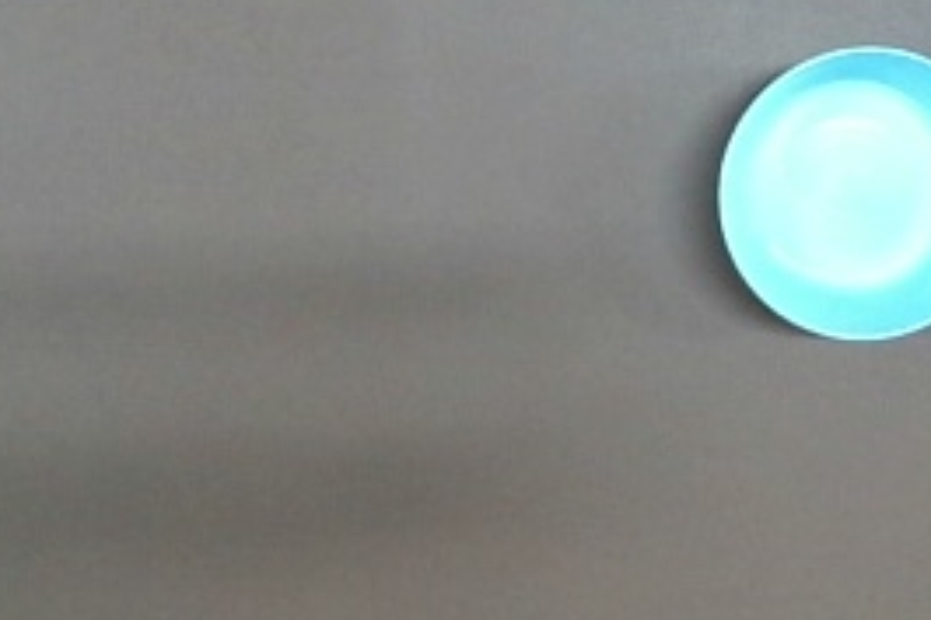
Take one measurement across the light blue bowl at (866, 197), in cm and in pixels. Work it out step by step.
Real size ≈ 12.3 cm
Edges: (866, 50), (866, 338)
Size in pixels = 338 - 50 = 288 px
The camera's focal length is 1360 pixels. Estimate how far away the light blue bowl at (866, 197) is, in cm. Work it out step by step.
Distance = focal length * real size / size in pixels = 1360 * 12.3 / 288 = 58.1 cm
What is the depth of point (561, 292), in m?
0.61
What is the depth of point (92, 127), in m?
0.60
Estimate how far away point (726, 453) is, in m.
0.61
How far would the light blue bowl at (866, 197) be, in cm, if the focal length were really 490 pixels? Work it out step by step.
Distance = focal length * real size / size in pixels = 490 * 12.3 / 288 = 20.9 cm
